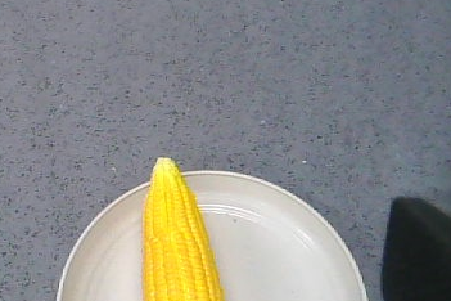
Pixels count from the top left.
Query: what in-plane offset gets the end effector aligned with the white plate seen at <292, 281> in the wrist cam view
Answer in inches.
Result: 3.0 right, then 8.2 down
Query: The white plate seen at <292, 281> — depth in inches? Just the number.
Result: 17.0
